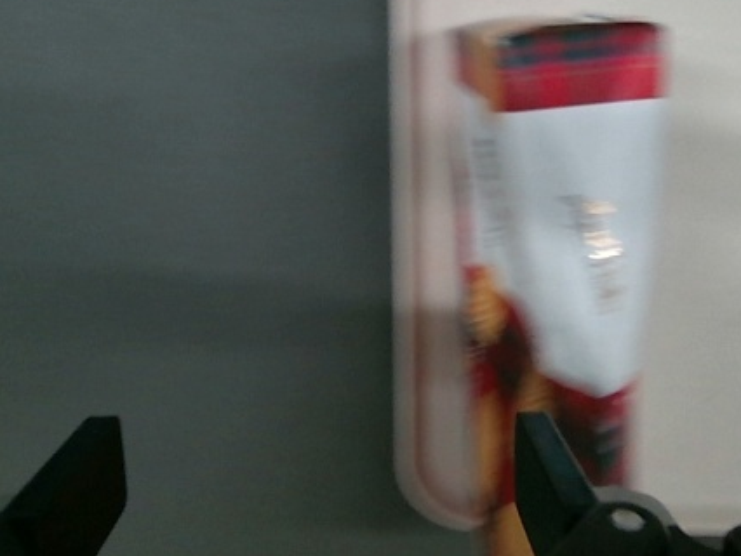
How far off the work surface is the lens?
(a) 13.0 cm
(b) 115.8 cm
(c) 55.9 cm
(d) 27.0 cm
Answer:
d
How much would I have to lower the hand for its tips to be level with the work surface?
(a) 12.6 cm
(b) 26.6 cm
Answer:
a
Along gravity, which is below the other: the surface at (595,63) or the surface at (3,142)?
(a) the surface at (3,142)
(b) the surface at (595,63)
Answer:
a
